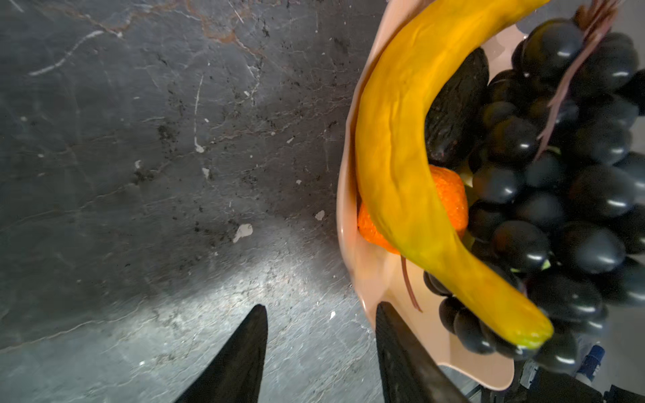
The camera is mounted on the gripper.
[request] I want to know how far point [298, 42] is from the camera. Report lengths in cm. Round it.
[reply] It's about 15 cm away.
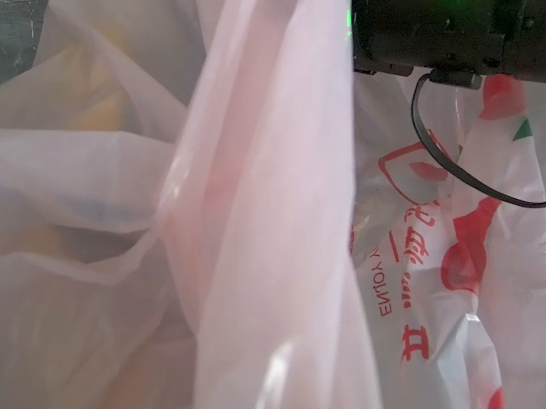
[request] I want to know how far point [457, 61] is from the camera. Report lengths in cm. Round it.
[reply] It's about 13 cm away.
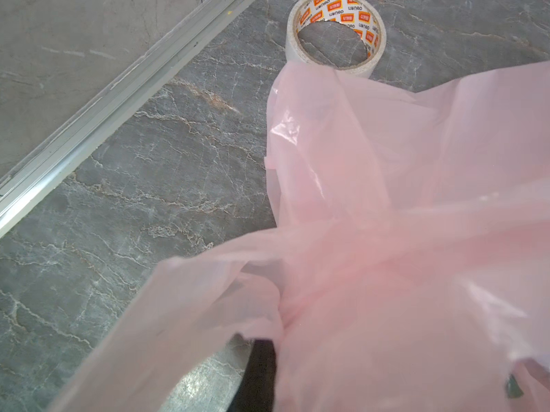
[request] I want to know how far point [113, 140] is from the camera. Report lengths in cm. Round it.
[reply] It's about 20 cm away.
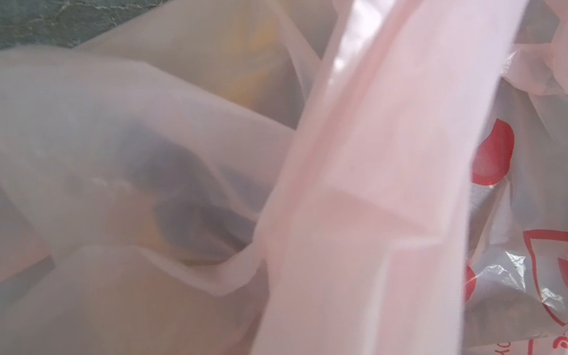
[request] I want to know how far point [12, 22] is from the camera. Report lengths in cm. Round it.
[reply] It's about 15 cm away.
